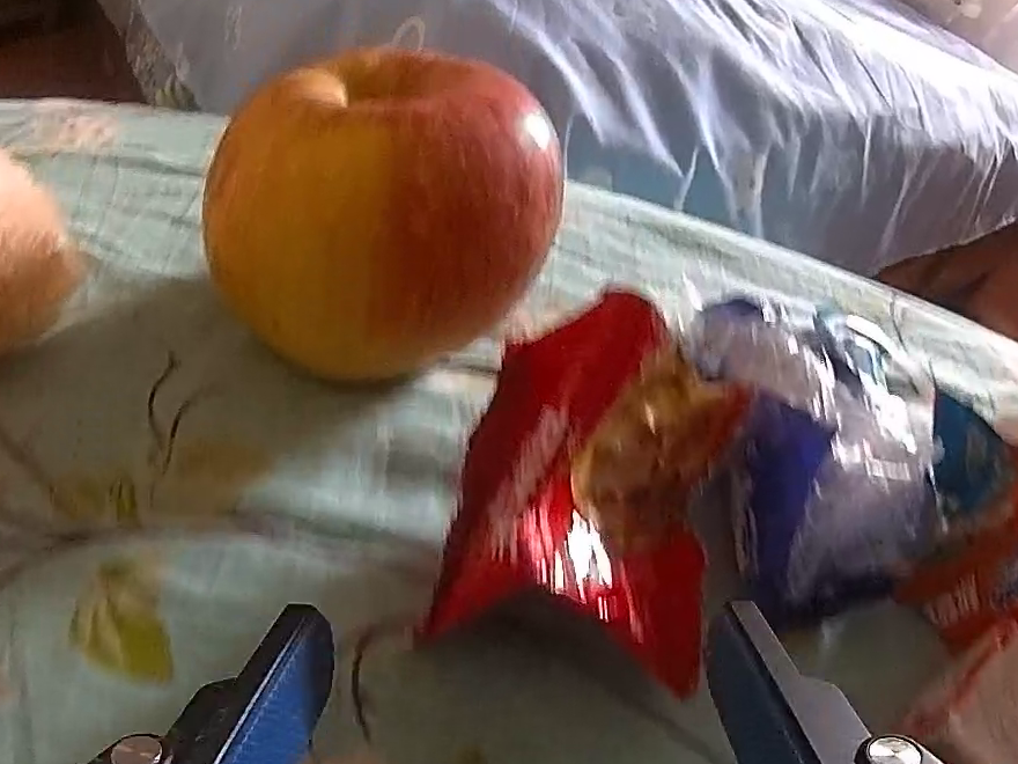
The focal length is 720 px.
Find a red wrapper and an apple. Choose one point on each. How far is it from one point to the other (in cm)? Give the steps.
Red wrapper: at (595, 440), depth ≈ 13.6 cm
Apple: at (383, 195), depth ≈ 14.1 cm
Gap in the image plane ≈ 6.6 cm
Depth gap = 14.1 − 13.6 = 0.5 cm
Total distance = √(gap in the image plane² + depth gap²) = √(6.6² + 0.5²) = 6.6 cm
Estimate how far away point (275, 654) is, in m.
0.098
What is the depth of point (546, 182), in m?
0.162
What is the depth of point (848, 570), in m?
0.155
